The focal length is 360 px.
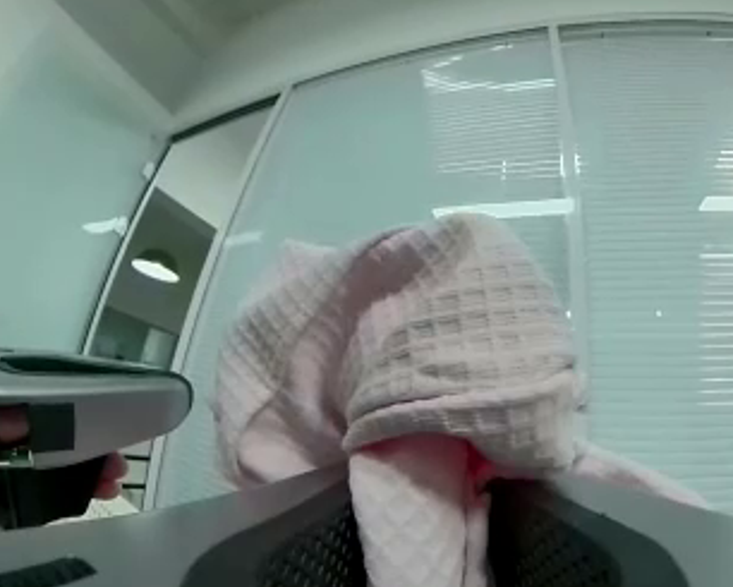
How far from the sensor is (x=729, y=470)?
1.209 feet

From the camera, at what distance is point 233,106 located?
1.603m

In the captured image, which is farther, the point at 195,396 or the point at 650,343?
the point at 195,396

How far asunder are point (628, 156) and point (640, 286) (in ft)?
1.076

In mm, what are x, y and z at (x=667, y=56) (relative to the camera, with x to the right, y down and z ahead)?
(818, -681, 678)

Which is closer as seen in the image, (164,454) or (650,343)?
(650,343)

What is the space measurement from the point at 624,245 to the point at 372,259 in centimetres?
70.5

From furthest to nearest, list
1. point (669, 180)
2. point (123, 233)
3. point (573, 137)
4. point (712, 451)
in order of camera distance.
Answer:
point (123, 233), point (573, 137), point (669, 180), point (712, 451)

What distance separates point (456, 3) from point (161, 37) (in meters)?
1.900

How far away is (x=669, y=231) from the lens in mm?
552

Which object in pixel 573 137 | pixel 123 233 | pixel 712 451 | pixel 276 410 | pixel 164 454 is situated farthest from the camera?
pixel 123 233

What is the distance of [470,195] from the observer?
819 millimetres

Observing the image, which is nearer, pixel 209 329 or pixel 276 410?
pixel 276 410

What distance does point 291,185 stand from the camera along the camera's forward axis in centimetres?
116.4

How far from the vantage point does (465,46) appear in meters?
1.057

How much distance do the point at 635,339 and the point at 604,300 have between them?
3.65 inches

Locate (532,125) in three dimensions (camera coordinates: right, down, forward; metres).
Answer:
(0.415, -0.435, 0.806)

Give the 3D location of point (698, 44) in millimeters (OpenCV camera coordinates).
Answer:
(928, -738, 637)

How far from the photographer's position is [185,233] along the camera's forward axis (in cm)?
239.3

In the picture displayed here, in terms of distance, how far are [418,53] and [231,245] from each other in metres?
0.941

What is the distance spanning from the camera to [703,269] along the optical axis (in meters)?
0.495

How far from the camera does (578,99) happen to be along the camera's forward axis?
0.769m

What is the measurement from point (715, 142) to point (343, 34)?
1535 mm
